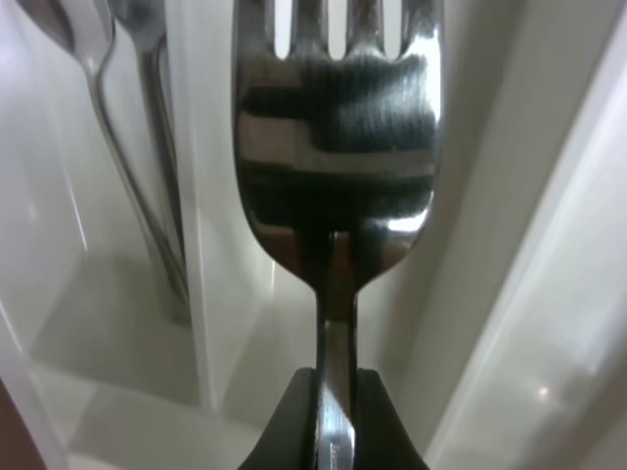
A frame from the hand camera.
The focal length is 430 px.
<question>Need depth of the surface at (178, 47) from the camera. Roughly is fine.</question>
<answer>115 millimetres</answer>
<question>distance from camera to the surface at (288, 346)? Roughly is fine.</question>
<answer>222 millimetres</answer>
<question>Assess if the surface at (191, 64) is at a larger distance from the camera than the surface at (148, 445).</question>
<answer>no</answer>
